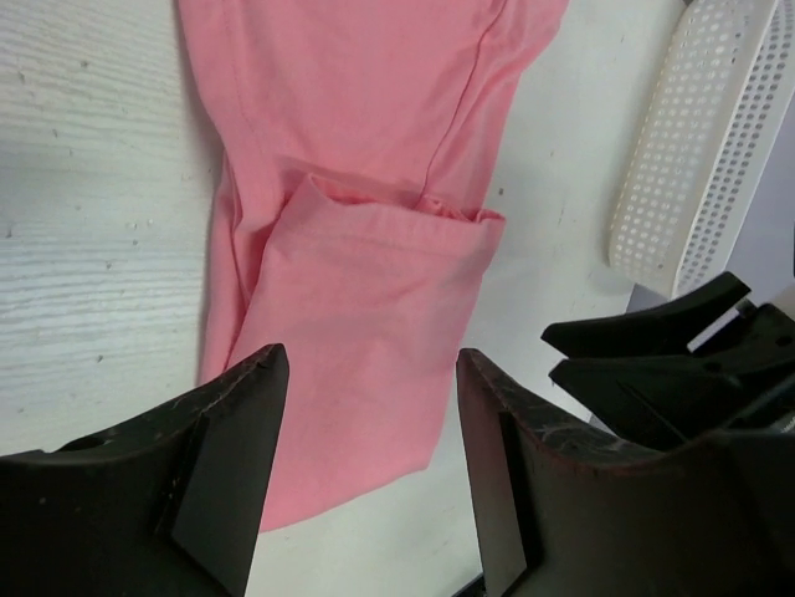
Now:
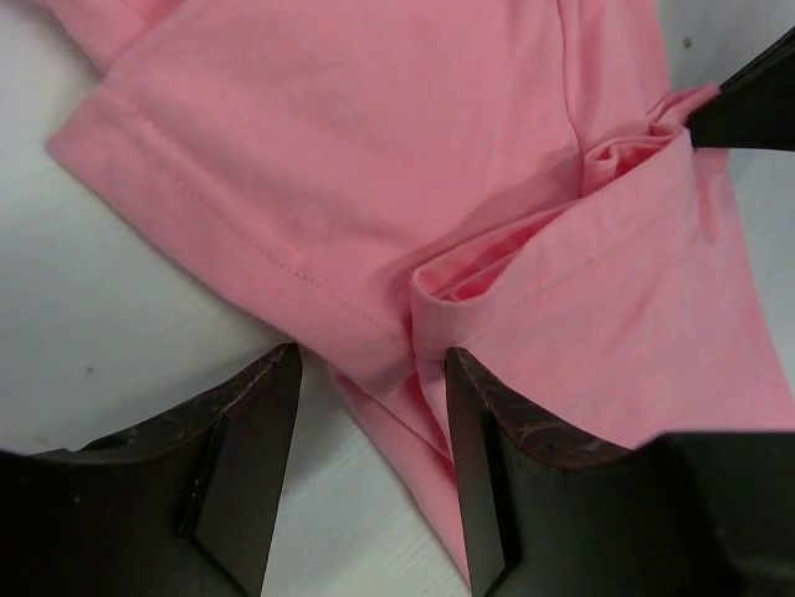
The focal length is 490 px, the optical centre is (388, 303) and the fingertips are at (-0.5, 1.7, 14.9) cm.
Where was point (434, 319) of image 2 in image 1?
[307, 202]
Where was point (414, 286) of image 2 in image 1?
[307, 178]
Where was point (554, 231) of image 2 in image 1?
[388, 210]
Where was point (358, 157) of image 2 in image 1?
[320, 90]
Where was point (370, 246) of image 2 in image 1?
[292, 141]
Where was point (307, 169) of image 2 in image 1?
[293, 71]
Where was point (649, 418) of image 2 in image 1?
[365, 368]
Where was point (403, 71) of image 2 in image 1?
[369, 71]
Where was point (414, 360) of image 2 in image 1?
[275, 223]
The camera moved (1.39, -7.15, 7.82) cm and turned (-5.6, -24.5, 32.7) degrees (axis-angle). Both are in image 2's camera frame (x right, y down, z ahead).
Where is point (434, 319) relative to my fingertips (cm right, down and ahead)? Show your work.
In image 1: (307, 202)
Lens distortion: small
Without the rotation = (307, 202) rotated by (5.6, 24.5, -32.7) degrees = (452, 155)
Disparity in y = 155 - 319 = -164 px
Pixels from centre = 155 - 303 = -148 px
Depth = (focal length * move down - pixels from centre * move ahead) / disparity = (490 * (-7.15) - (-148) * 7.82) / (-164) = (-3503.5 - (-1157.36)) / (-164) = -2346.14 / (-164) = 14.3 cm
Right of the camera = (x - centre x) * depth / focal length = (434 - 388) * 14.3 / 490 = 1.3 cm
Down from the camera = (y - centre y) * depth / focal length = (319 - 303) * 14.3 / 490 = 0.5 cm
From the fingertips = (right, down, depth) - fingertips = (1.3, 0.5, 14.3) - (-0.5, 1.7, 14.9) = (1.8, -1.2, -0.6) cm
Would the fingertips close on that exact spot? maybe
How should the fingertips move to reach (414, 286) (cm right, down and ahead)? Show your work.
In image 1: (307, 178)
Lens distortion: small
Without the rotation = (307, 178) rotated by (5.6, 24.5, -32.7) degrees = (439, 135)
Disparity in y = 135 - 286 = -151 px
Pixels from centre = 135 - 303 = -168 px
Depth = (focal length * move down - pixels from centre * move ahead) / disparity = (490 * (-7.15) - (-168) * 7.82) / (-151) = (-3503.5 - (-1313.76)) / (-151) = -2189.74 / (-151) = 14.5 cm
Right of the camera = (x - centre x) * depth / focal length = (414 - 388) * 14.5 / 490 = 0.8 cm
Down from the camera = (y - centre y) * depth / focal length = (286 - 303) * 14.5 / 490 = -0.5 cm
From the fingertips = (right, down, depth) - fingertips = (0.8, -0.5, 14.5) - (-0.5, 1.7, 14.9) = (1.3, -2.2, -0.4) cm
Would the fingertips close on that exact spot? maybe
